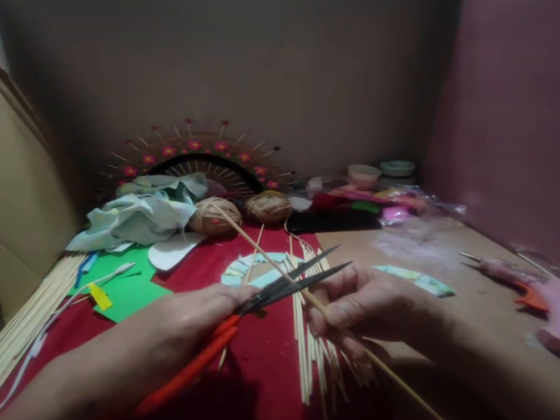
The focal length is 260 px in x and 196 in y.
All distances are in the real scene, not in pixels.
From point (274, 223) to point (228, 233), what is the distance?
87mm

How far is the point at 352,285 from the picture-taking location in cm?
23.3

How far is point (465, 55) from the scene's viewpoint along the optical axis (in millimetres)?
425

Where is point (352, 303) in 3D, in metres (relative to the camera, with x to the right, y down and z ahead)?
(0.049, 0.087, 0.214)

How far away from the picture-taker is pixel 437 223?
0.510 metres

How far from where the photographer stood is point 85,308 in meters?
0.322

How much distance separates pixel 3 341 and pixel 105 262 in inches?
5.87

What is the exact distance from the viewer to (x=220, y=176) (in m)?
0.584

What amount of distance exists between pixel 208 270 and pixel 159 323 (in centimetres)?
21.4

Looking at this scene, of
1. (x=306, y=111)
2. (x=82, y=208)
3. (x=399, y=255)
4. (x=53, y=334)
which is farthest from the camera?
(x=306, y=111)

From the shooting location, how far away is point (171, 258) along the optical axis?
0.406m

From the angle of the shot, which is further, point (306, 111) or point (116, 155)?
point (306, 111)

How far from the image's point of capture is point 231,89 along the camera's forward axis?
1.651 feet

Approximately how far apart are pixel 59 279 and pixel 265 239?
318 mm

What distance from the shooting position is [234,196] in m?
0.553

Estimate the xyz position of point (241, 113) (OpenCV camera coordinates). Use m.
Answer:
(-0.081, -0.271, 0.527)

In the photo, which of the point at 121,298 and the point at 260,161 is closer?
the point at 121,298

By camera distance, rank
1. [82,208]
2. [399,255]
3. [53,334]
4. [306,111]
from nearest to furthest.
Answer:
[53,334] → [399,255] → [82,208] → [306,111]

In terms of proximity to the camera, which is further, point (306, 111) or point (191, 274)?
point (306, 111)

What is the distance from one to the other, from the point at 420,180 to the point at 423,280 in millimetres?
327

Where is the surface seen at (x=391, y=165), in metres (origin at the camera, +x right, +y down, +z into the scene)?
(0.227, -0.126, 0.580)

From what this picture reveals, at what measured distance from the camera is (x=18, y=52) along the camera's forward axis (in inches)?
13.79

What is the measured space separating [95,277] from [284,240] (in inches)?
11.64
